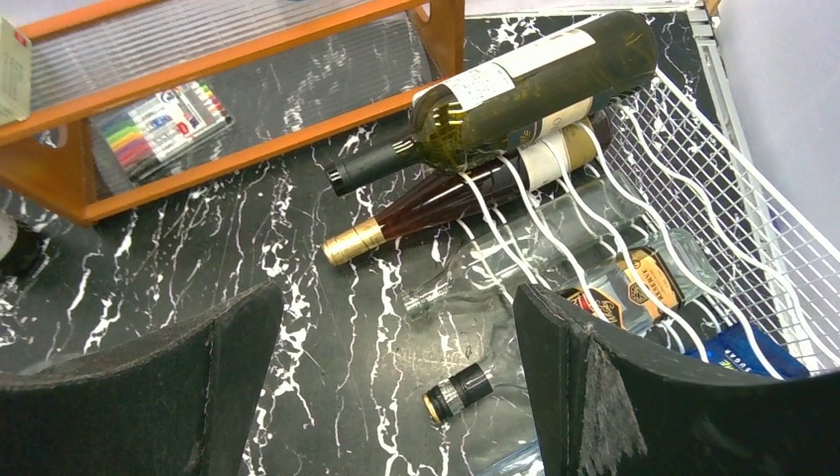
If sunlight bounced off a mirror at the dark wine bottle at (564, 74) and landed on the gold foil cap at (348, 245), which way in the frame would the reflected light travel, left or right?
left
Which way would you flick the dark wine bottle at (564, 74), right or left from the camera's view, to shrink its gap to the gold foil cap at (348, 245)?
left
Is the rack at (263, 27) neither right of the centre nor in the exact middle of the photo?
yes
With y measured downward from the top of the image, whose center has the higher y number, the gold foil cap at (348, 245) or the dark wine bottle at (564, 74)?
the gold foil cap
